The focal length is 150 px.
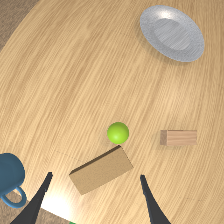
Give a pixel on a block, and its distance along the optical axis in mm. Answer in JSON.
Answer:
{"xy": [178, 137], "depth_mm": 260}

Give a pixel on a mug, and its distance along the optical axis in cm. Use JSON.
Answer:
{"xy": [4, 174], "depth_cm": 19.1}

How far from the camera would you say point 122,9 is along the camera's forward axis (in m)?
0.33

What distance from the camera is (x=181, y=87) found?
0.31m

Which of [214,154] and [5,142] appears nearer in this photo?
[5,142]

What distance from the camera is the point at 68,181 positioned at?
26.7 centimetres

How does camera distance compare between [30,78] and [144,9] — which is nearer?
[30,78]

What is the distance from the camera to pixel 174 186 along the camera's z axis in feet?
0.92

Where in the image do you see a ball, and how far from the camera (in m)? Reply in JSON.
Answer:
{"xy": [118, 133], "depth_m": 0.248}

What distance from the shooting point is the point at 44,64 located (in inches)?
11.63

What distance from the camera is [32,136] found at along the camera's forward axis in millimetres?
273

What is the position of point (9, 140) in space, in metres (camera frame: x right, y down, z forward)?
(-0.220, 0.061, 0.268)

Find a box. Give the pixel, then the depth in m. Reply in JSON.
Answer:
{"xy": [100, 170], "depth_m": 0.240}

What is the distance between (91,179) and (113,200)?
0.268 ft

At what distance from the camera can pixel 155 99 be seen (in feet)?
0.99

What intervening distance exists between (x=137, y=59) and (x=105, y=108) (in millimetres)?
132

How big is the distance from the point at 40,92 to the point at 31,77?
0.148 ft

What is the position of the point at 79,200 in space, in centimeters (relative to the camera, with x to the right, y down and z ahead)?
(-6.5, 18.0, 26.3)

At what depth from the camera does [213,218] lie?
0.901 ft

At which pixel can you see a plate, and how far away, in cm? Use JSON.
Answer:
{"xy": [172, 33], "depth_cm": 32.8}

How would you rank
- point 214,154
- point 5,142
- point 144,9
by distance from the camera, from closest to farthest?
point 5,142 → point 214,154 → point 144,9

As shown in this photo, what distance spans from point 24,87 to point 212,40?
1.710ft
